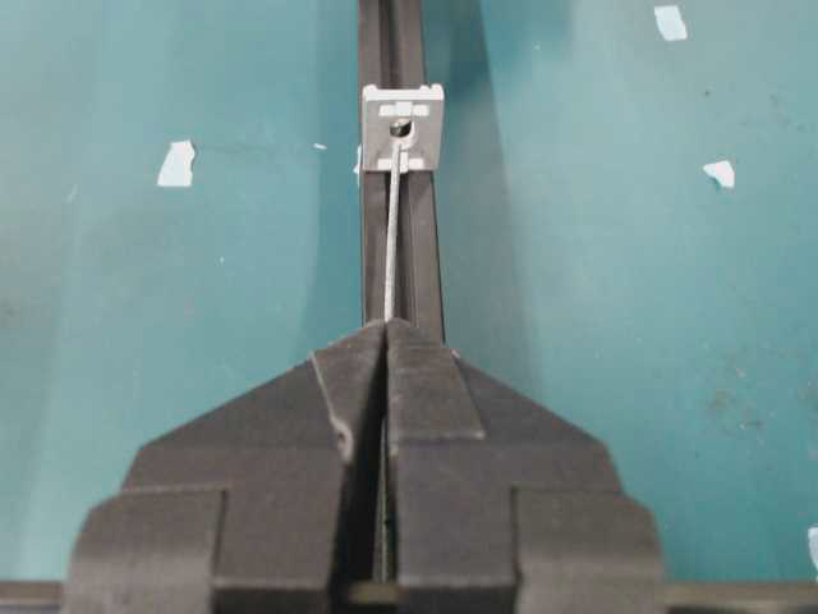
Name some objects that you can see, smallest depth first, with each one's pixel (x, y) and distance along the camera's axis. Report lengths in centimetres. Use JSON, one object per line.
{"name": "silver metal bracket", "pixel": [413, 118], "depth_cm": 20.6}
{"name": "black metal rail", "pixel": [391, 55], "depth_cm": 25.0}
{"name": "white paper scrap", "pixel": [175, 170], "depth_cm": 26.8}
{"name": "white paper scrap", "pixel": [722, 172], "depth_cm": 27.6}

